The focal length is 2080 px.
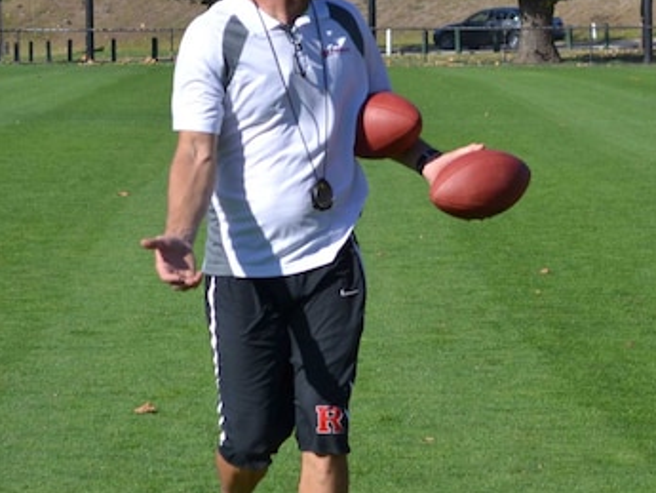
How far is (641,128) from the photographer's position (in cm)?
2434

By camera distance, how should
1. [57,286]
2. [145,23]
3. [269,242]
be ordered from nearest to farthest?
[269,242]
[57,286]
[145,23]

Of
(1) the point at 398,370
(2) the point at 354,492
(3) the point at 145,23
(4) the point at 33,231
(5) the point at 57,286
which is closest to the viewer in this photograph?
(2) the point at 354,492

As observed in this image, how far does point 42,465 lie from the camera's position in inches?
307

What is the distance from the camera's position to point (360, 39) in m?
5.99

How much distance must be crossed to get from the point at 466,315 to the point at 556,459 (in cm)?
344

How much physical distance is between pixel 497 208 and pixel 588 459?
77.4 inches

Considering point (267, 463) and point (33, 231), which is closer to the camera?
point (267, 463)

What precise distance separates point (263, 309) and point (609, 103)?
2420cm

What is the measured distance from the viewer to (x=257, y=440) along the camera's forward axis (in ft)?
19.2

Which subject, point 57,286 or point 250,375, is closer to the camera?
point 250,375

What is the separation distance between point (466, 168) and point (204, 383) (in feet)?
11.7

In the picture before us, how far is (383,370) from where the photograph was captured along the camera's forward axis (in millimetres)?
9724

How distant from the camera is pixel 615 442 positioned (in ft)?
26.4

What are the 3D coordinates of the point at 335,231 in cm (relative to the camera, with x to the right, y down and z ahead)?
(2, -4, 576)

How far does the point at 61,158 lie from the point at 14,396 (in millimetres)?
11570

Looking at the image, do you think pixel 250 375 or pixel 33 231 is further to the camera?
pixel 33 231

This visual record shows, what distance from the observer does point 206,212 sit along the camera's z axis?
233 inches

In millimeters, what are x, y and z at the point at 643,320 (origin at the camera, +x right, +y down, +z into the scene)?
(1665, 392, 10922)

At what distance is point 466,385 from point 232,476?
3.46m

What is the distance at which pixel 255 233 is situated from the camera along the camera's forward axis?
5756 millimetres

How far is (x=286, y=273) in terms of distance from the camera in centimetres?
573

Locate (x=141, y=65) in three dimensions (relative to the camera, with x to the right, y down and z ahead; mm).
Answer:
(-4111, -3995, 46260)
